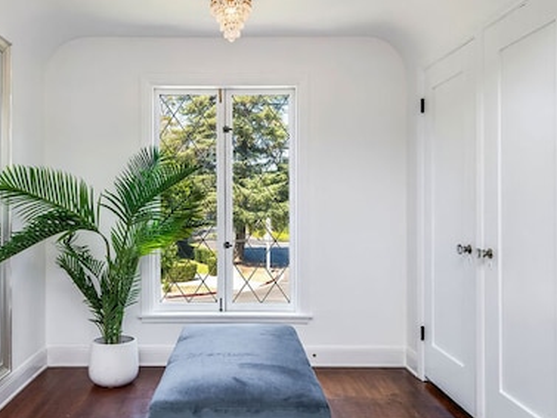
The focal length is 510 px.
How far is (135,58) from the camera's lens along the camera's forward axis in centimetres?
365

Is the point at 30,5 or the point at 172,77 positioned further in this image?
the point at 172,77

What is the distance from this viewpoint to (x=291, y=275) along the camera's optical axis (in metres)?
3.87

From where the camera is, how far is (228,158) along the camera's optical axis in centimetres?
378

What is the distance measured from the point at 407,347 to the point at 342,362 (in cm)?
49

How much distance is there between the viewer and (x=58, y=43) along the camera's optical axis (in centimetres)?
351

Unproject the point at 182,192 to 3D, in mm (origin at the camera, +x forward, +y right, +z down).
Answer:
(3630, -703, -117)

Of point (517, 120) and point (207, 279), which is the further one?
point (207, 279)

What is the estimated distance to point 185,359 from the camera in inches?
89.2

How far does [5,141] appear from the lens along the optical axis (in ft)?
9.34

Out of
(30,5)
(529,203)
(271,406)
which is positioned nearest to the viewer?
(271,406)

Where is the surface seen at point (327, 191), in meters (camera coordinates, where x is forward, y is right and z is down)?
(3.83, 0.34, -0.13)

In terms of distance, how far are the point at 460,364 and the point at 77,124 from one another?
9.78 feet

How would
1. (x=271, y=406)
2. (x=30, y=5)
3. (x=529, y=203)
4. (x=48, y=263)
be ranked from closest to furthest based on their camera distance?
1. (x=271, y=406)
2. (x=529, y=203)
3. (x=30, y=5)
4. (x=48, y=263)

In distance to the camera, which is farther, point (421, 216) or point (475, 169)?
point (421, 216)

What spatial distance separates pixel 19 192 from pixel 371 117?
2493 millimetres

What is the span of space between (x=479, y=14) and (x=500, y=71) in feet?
1.26

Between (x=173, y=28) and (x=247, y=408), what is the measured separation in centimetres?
262

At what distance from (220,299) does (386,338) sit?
1.26 meters

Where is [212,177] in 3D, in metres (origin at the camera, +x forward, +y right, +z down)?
(3.78, -0.51, -0.23)

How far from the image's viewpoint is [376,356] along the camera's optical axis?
385 centimetres

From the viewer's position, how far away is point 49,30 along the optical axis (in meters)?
3.25

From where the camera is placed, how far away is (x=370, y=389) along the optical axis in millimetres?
3357
